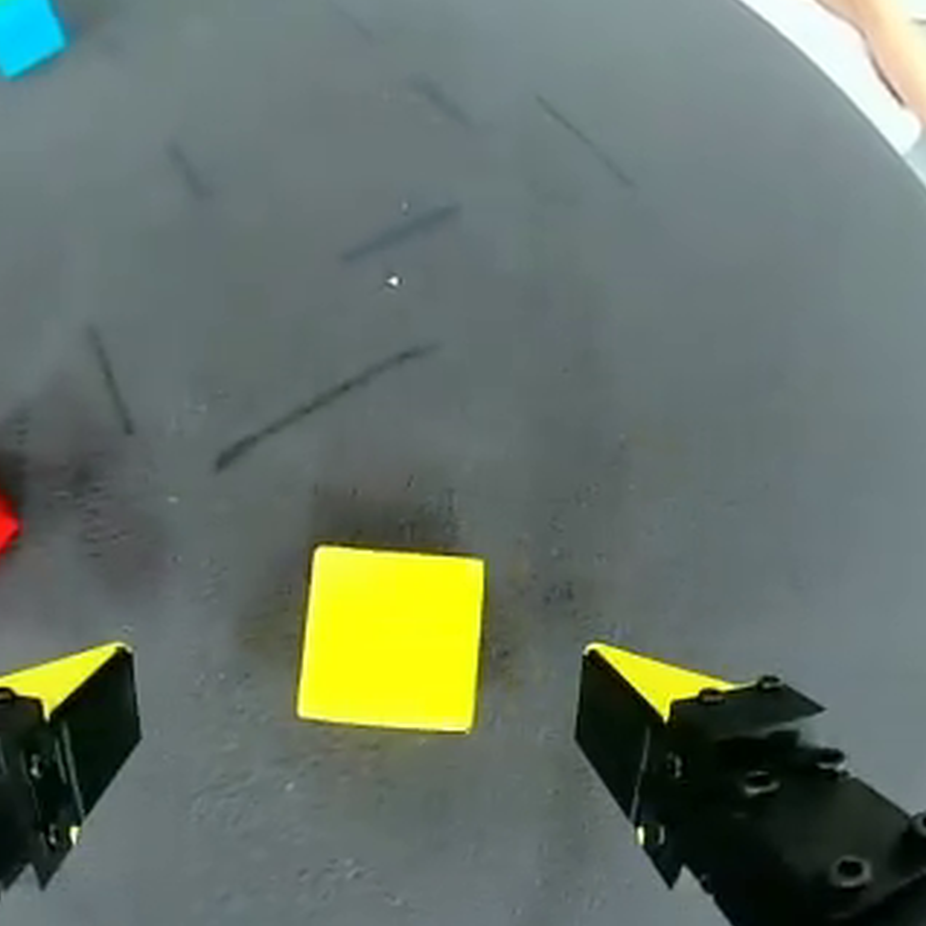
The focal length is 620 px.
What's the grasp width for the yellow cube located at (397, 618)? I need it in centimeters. Close to 2.9 centimeters.
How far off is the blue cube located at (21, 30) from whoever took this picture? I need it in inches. It's 7.0 inches away.
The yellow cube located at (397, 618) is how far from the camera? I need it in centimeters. Maybe 9.9 centimeters.
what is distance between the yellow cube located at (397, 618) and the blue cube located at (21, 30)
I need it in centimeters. Straight line: 26.0 centimeters.
